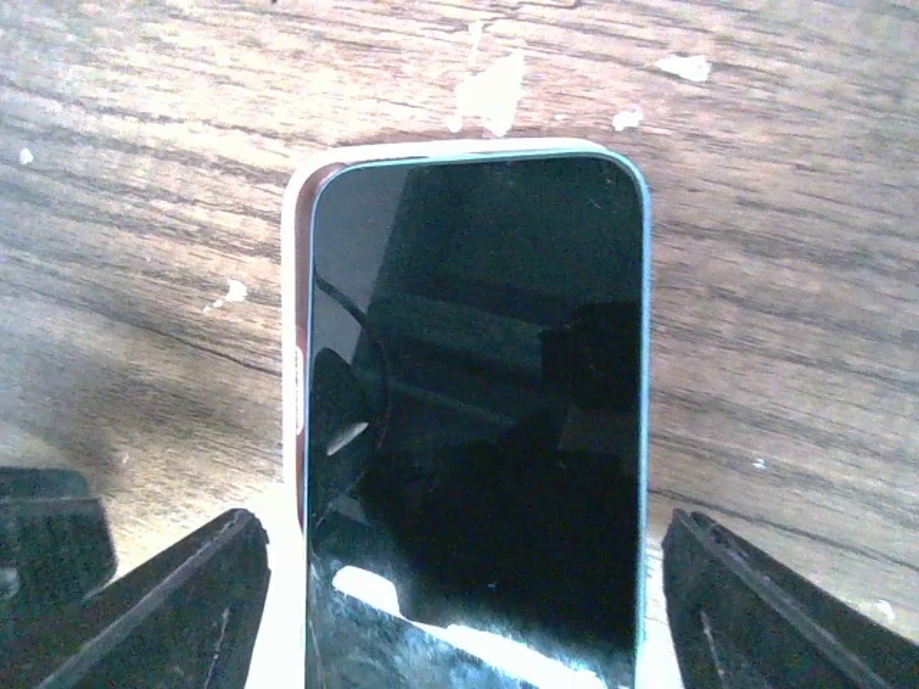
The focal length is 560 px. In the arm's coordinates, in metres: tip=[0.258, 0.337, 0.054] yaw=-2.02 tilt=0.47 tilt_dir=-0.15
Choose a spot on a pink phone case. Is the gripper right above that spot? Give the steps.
Pink phone case: pixel (296, 287)
Where the gripper would land: (479, 515)
Error right in the picture ≈ -0.045 m
Error up in the picture ≈ 0.047 m
Picture right, in the arm's axes = (cos(yaw), sin(yaw)) = (cos(-2.02), sin(-2.02)) = (-0.434, -0.901)
Picture up, in the arm's axes = (-sin(yaw), cos(yaw)) = (0.901, -0.434)
Move = error right × picture right + error up × picture up = -0.045 × (-0.434, -0.901) + 0.047 × (0.901, -0.434) = (0.062, 0.020) m
New position = tip + move = (0.258, 0.337) + (0.062, 0.020) = (0.320, 0.357) m
Length of the move = √(0.062² + 0.020²) = 0.065 m
Lined up (within 0.02 m)? 0.065 ≥ 0.02, so no
